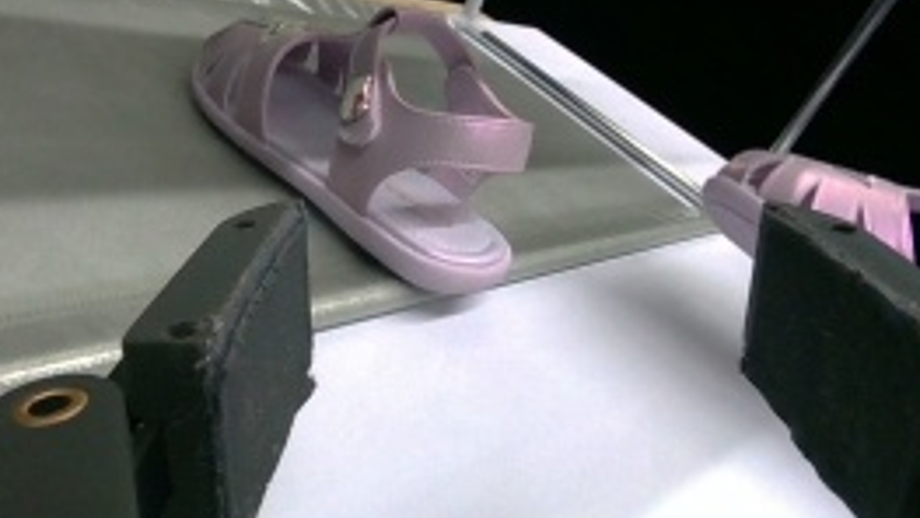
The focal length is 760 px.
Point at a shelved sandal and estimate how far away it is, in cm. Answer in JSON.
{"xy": [390, 159], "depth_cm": 24.9}
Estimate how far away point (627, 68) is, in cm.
147.2
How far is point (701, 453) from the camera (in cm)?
26.3
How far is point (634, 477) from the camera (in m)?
0.237
